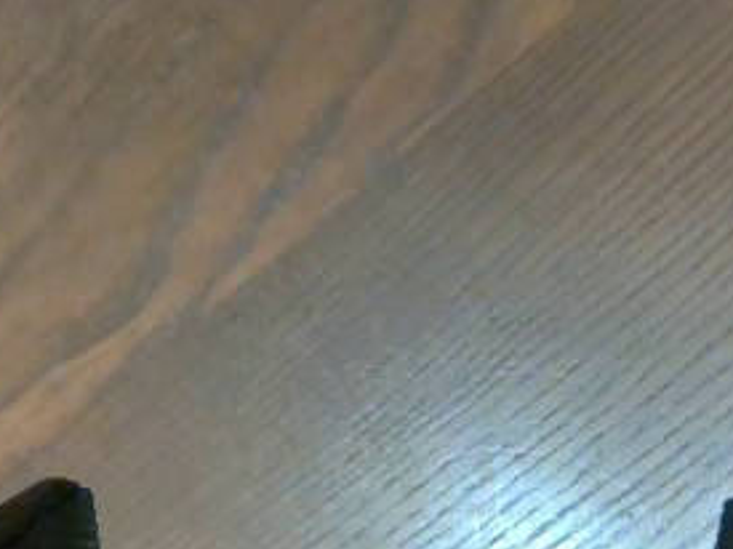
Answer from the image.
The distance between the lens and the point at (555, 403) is 9.7 inches.
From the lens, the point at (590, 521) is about 9.9 inches away.
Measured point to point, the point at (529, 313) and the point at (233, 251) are 3.5 inches apart.
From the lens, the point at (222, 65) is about 9.7 inches away.
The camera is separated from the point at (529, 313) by 9.6 inches.
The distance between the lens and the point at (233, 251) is 10.2 inches.
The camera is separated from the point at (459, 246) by 9.6 inches.
